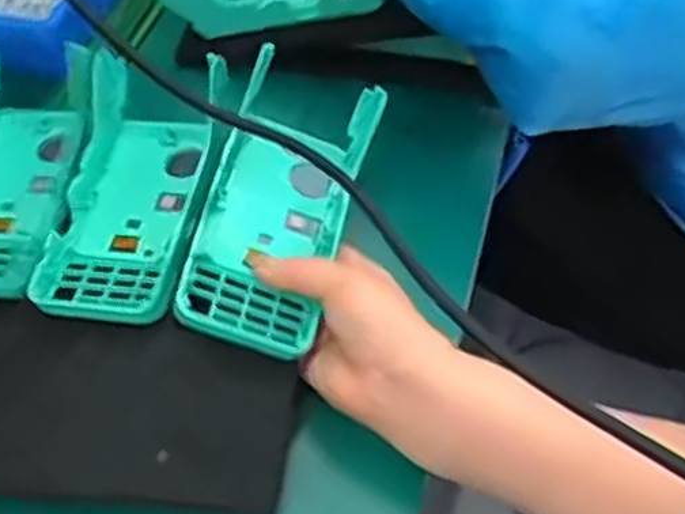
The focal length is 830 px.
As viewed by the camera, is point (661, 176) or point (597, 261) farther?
point (597, 261)

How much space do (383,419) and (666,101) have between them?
26.2 centimetres

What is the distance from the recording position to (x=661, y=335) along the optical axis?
0.830 m

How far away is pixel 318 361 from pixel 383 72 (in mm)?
278

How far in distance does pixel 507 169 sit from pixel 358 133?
0.582 feet

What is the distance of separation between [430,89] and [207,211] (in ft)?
0.785

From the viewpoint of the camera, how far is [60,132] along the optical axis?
52.6 centimetres

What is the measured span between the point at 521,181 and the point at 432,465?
468 millimetres

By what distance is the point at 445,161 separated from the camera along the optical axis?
63.7 cm

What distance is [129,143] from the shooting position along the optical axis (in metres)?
0.518

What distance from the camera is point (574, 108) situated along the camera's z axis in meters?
0.497

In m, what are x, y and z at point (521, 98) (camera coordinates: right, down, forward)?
(0.105, -0.094, 0.498)

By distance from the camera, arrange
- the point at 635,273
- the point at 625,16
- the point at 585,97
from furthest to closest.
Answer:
the point at 635,273 → the point at 585,97 → the point at 625,16

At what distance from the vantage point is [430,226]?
2.161ft

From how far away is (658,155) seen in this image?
717mm

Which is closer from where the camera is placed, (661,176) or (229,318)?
(229,318)

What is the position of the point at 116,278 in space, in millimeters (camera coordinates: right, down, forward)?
(-126, 12, 455)

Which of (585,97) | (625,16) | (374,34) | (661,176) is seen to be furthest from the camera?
(661,176)

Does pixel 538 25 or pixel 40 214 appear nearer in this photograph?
pixel 538 25

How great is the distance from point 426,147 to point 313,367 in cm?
25.9

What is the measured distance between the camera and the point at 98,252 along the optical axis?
0.464 m

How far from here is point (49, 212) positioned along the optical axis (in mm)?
492

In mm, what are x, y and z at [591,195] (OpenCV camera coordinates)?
(234, -58, 798)
